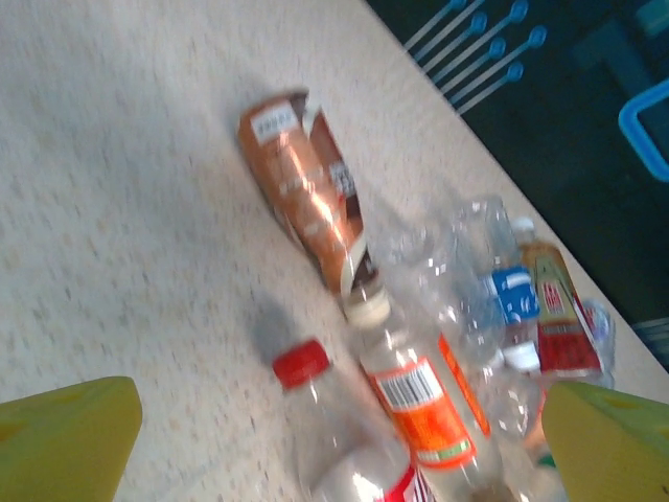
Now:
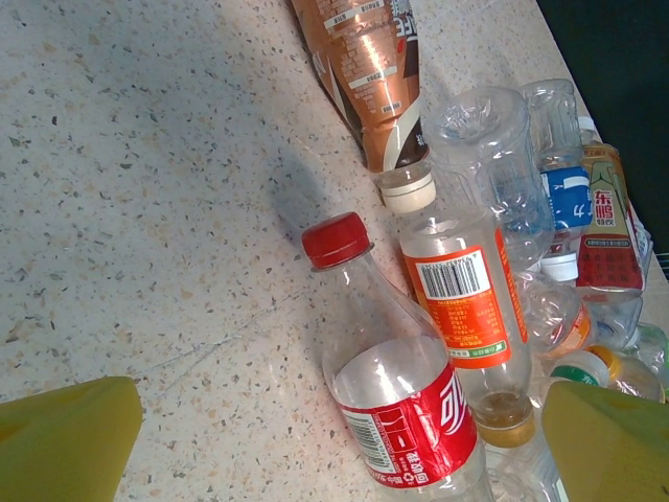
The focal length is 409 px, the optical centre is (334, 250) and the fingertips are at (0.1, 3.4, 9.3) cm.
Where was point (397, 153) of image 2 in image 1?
[352, 278]
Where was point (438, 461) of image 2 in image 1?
out of view
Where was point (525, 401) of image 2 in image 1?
[506, 493]
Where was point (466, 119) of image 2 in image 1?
[408, 242]
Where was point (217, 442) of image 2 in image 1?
out of view
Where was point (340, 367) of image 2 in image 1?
[316, 478]
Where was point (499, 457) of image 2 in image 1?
out of view
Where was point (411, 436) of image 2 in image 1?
out of view
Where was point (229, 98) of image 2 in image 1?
[207, 252]
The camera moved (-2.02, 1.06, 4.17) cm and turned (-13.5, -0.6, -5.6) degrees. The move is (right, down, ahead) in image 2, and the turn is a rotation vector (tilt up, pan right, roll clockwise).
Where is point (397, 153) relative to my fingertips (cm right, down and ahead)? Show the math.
Same point in image 1: (352, 278)
Lens distortion: small
With the camera's turn undone = (352, 278) rotated by (13.5, 0.6, 5.6) degrees = (358, 183)
Shift in x = 358 - 397 = -39 px
Pixels from centre = 358 - 334 = 24 px
Depth = (focal length * move right - pixels from centre * move ahead) / shift = (409 * (-2.02) - 24 * 4.17) / (-39) = (-826.18 - 100.08) / (-39) = -926.26 / (-39) = 23.8 cm
Right of the camera = (x - centre x) * depth / focal length = (397 - 334) * 23.8 / 409 = 3.7 cm
Down from the camera = (y - centre y) * depth / focal length = (153 - 250) * 23.8 / 409 = -5.6 cm
Offset = (right, down, depth) - fingertips = (3.7, -5.6, 23.8) - (0.1, 3.4, 9.3) = (3.6, -9.0, 14.5) cm
Would closing now pinch that exact spot? no
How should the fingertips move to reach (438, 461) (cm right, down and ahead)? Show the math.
Same point in image 1: out of view, so can't triangulate
Depth by eye: about 18.3 cm
Right of the camera: about 4.7 cm
Down from the camera: about 9.6 cm
Offset = (right, down, depth) - fingertips = (4.7, 9.6, 18.3) - (0.1, 3.4, 9.3) = (4.6, 6.2, 9.0) cm
Would closing now pinch that exact spot? no
